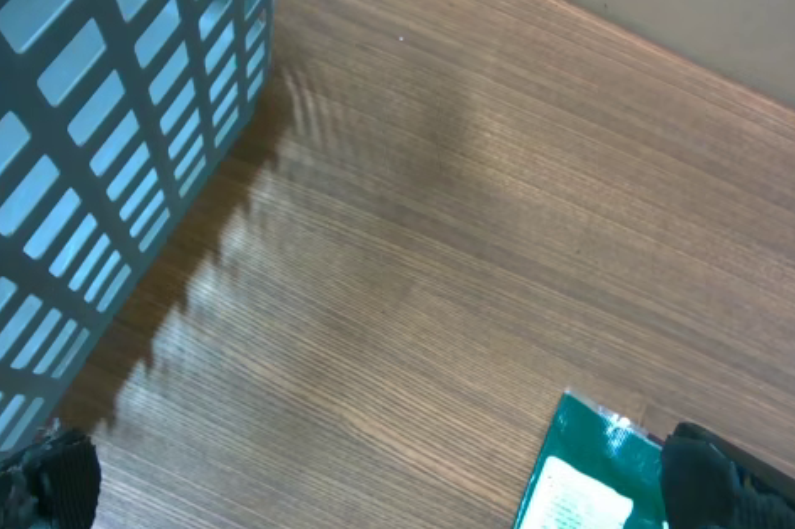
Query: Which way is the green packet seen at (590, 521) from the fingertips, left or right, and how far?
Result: It's 0.114m right.
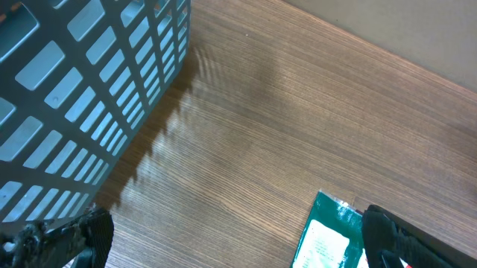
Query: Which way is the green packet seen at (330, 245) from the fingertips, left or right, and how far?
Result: It's 0.115m right.
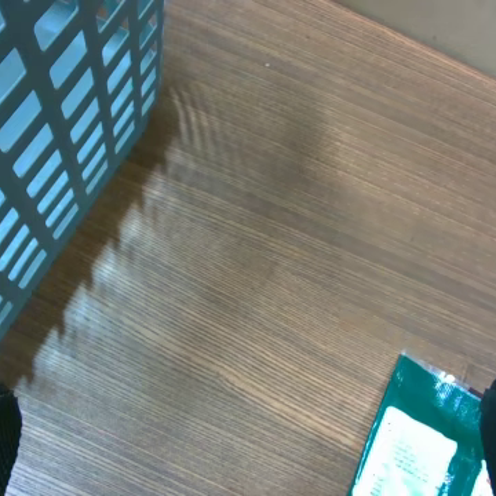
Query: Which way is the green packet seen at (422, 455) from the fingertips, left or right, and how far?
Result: It's 0.115m right.
